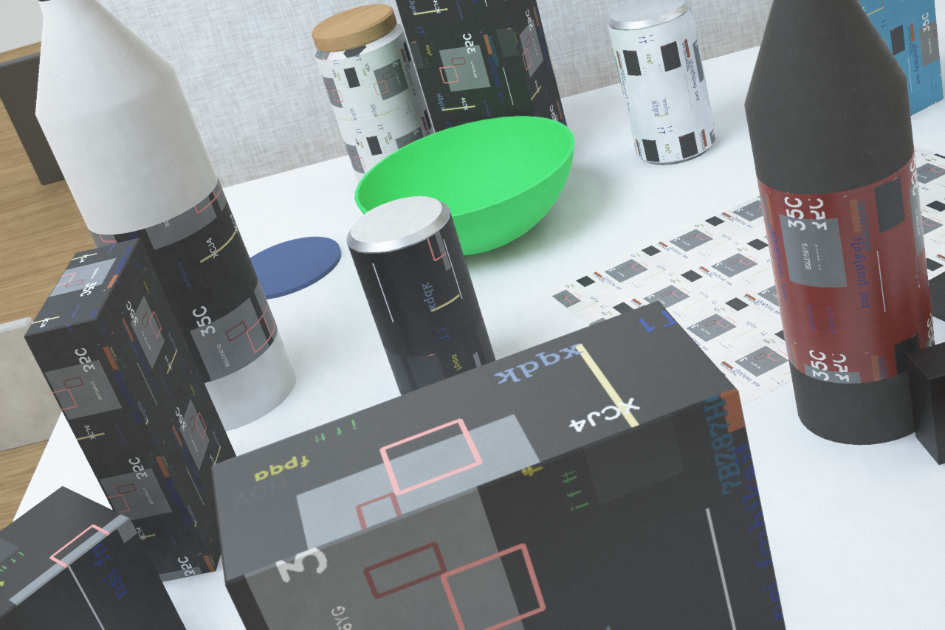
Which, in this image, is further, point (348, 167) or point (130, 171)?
point (348, 167)

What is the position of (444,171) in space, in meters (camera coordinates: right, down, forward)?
(-0.023, -0.120, 1.074)

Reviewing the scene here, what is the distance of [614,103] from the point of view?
3.875 ft

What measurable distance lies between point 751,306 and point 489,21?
0.35m

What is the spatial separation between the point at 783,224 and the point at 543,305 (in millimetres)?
286

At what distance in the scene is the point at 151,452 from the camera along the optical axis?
69.3cm

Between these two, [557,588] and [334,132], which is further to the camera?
[334,132]

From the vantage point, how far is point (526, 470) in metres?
0.37

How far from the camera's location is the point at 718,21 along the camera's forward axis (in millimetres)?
1256

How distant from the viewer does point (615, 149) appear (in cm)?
109.2

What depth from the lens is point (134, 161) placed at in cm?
77.0

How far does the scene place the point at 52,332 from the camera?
0.66 meters

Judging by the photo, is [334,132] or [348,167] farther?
[334,132]

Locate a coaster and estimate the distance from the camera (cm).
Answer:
(295, 265), 105.3 cm

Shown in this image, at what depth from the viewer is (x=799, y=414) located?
2.328 ft

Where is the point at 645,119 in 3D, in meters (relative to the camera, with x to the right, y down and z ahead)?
(0.137, -0.155, 1.020)

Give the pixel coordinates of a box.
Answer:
(135, 402)

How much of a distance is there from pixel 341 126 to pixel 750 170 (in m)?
0.36

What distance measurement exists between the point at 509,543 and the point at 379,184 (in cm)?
68.9
